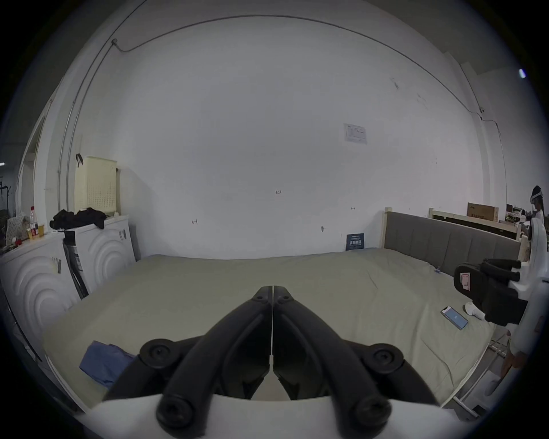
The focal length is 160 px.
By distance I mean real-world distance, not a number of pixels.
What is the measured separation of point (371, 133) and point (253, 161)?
3.509ft

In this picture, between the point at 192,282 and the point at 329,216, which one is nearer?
the point at 192,282

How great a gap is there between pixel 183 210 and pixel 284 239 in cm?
81.5

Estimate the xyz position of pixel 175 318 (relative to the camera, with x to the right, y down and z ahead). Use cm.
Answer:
(-37.6, 37.2, 46.6)

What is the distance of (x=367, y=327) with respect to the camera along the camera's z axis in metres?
0.421

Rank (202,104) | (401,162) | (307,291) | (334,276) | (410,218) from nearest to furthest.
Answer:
(307,291) < (334,276) < (410,218) < (202,104) < (401,162)

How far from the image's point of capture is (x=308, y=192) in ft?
3.865

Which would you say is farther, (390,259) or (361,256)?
(361,256)

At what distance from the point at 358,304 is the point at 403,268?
48.4 cm

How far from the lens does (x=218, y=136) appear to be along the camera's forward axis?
1.062 meters

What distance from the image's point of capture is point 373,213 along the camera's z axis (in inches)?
49.16

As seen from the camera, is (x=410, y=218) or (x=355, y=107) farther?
(x=355, y=107)

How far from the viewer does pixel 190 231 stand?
3.749 ft

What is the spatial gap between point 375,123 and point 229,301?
5.751 ft

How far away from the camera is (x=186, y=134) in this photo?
1033 millimetres

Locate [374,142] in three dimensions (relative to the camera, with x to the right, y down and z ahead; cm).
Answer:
(88.2, -69.2, 116.1)

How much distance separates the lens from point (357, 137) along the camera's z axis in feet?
3.753

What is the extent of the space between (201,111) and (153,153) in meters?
0.522

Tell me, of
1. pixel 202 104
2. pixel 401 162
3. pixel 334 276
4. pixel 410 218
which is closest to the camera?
pixel 334 276

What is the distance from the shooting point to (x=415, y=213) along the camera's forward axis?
130.1cm

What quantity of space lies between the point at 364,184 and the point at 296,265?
87.7 cm

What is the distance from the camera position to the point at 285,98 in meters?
1.053

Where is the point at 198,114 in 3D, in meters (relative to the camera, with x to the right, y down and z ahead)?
(-0.608, -0.842, 1.014)
